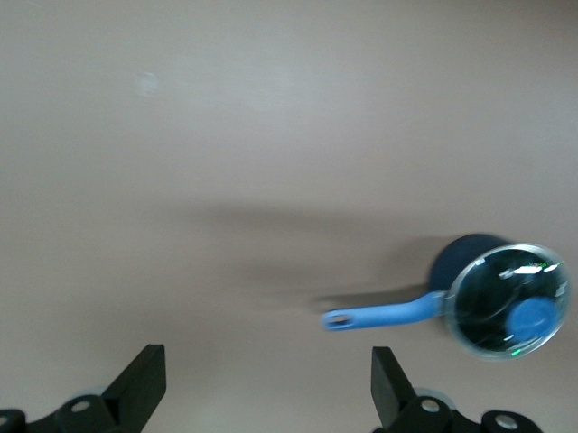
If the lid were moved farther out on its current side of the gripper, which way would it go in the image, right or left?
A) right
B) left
A
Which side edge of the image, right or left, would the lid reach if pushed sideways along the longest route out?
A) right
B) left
B
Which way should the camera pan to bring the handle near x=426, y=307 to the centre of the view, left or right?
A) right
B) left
A
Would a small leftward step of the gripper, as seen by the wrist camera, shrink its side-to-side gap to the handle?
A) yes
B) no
B
